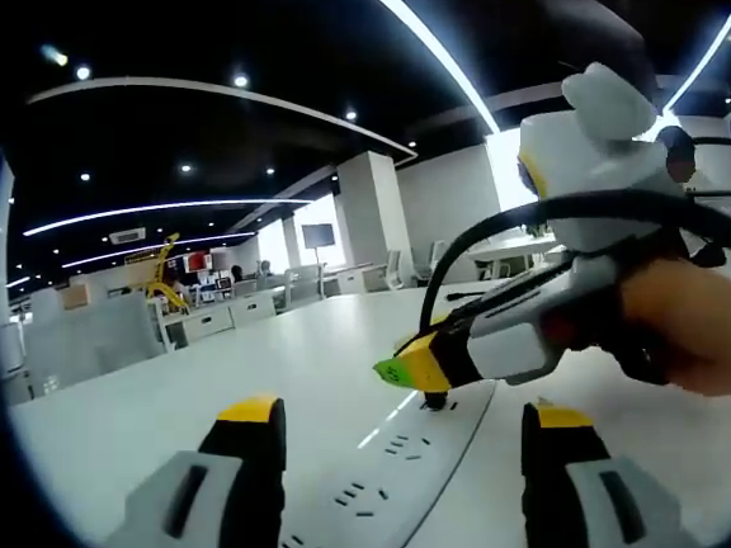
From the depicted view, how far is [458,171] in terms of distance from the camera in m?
4.395

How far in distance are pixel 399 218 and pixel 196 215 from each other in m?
4.308

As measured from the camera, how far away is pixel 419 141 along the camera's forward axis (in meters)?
4.243

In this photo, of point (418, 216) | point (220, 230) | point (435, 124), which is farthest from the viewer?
point (220, 230)

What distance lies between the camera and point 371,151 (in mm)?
4018

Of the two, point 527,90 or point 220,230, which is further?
point 220,230

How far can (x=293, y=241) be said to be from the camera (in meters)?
6.128

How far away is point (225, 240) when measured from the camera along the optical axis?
5.972m

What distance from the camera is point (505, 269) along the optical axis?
79.36 inches

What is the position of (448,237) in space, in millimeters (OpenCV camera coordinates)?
(1534, -676, 4779)

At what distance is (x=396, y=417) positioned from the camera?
0.162m

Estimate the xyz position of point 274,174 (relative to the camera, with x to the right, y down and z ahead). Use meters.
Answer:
(-1.720, -1.821, 4.537)

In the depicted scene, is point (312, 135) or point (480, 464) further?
point (312, 135)

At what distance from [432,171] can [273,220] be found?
379.2 centimetres

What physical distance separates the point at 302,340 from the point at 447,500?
37.2 cm

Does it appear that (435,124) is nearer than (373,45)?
No

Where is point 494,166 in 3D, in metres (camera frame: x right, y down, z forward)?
(2.144, -1.846, 3.920)

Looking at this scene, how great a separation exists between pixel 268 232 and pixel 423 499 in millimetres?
6601

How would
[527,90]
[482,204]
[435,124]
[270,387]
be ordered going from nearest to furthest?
[270,387] < [527,90] < [435,124] < [482,204]

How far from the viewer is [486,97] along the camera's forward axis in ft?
9.172

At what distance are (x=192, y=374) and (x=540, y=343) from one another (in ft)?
1.404

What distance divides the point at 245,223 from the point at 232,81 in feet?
14.010

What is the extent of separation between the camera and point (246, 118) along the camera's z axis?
265.9 centimetres
